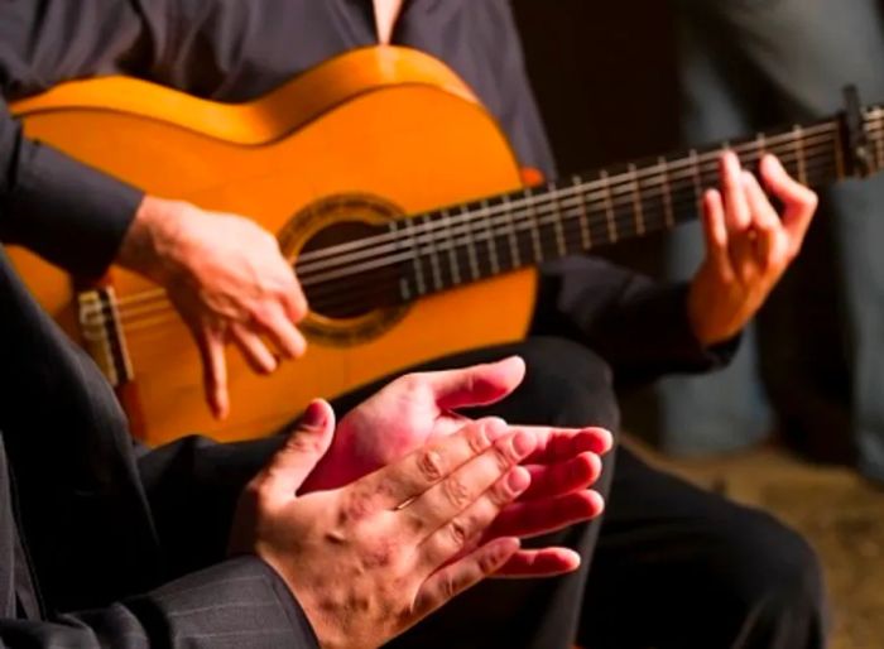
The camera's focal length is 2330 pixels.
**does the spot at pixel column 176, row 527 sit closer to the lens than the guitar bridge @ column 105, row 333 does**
yep

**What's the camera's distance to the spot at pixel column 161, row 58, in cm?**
176.8 cm

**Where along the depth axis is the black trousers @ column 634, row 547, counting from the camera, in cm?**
172.5 cm

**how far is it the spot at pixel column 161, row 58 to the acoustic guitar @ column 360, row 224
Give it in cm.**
20.0 cm

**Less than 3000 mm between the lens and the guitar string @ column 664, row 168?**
yep

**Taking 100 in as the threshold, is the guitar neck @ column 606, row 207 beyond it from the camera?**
nope

